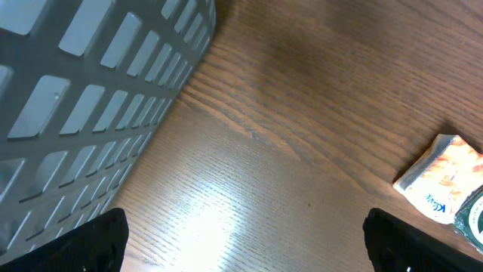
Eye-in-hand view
Please report the left/right offset of the crinkled snack bag at [443, 177] from the gripper. In centimeters, please. Roughly is fine.
19 right

Figure out whether the grey basket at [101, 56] lies left or right of the hand.
left

Up or down from the gripper's aim in the wrist cam: how far to the grey basket? In centimeters, please. Roughly is fine.
6 up

